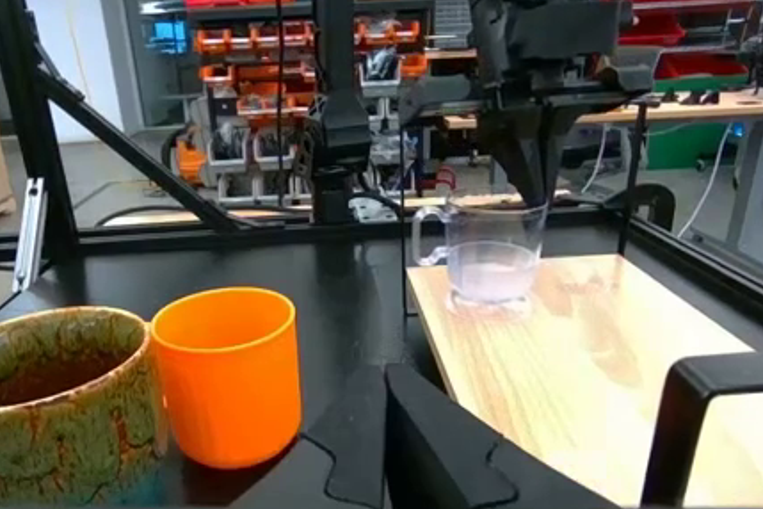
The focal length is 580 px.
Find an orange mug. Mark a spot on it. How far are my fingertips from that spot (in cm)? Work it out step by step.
Where the fingertips would meet: at (380, 388), depth ≈ 10.9 cm
Orange mug: at (240, 408), depth ≈ 33.0 cm
Forward = object depth − fingertip depth = 33.0 − 10.9 = 22.1 cm
Right of the fingertips ≈ -5.8 cm
Down from the fingertips ≈ 4.9 cm
Straight-line distance = √(forward² + right² + down²) = √(22.1² + (-5.8)² + 4.9²) = 23.4 cm
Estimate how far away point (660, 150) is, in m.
3.743
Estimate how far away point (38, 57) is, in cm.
67.2
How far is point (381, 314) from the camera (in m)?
0.541
